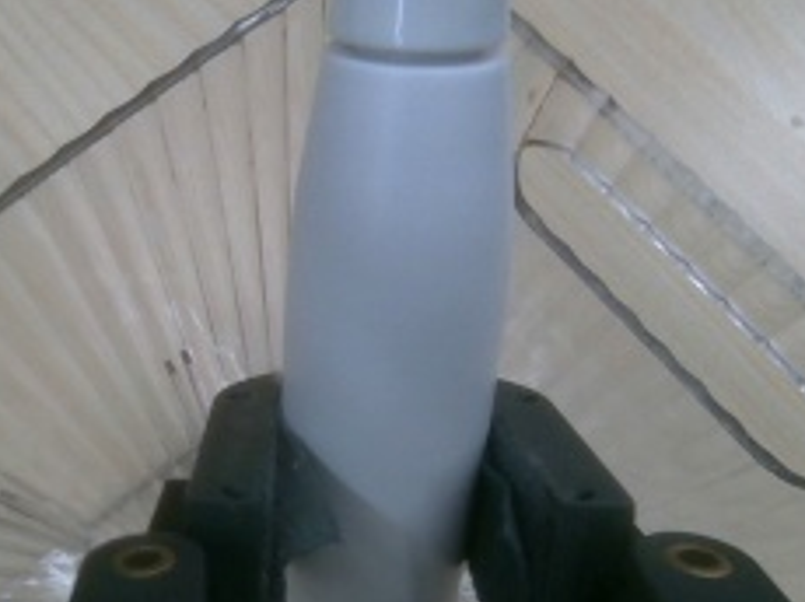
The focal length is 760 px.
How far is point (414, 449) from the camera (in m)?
0.08
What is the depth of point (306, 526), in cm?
8.9
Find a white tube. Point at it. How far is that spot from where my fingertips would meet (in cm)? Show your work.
Where the fingertips would meet: pixel (363, 429), depth: about 11.2 cm
White tube: pixel (400, 257), depth: about 7.6 cm
Forward = object depth - fingertip depth = 7.6 - 11.2 = -3.6 cm
Right of the fingertips: about 0.1 cm
Down from the fingertips: about -1.9 cm
Distance = sqrt(forward^2 + right^2 + down^2) = sqrt((-3.6)^2 + 0.1^2 + (-1.9)^2) = 4.1 cm
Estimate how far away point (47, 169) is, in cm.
20.8
